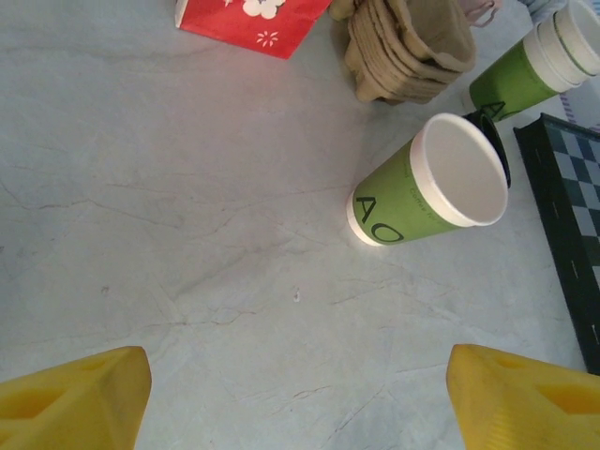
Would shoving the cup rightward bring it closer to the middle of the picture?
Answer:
No
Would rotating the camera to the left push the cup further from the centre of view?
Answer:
Yes
